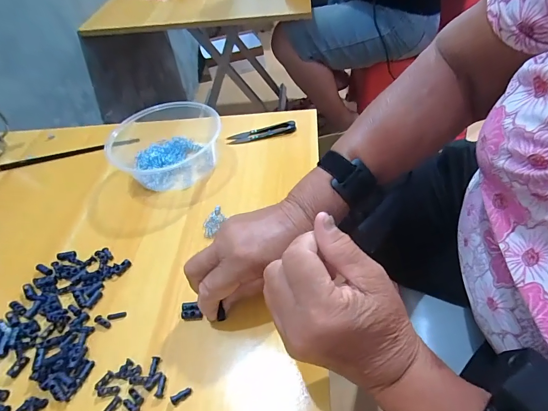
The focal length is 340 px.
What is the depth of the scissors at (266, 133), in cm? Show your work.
Edge pixels: (227, 142), (296, 125)
Real size across the view ≈ 10.6 cm
Size in pixels = √((296 − 227)² + (142 − 125)²) = 71 px
Distance from the camera = focal length × real size / size in pixels = 340 × 10.6 / 71 = 50.8 cm
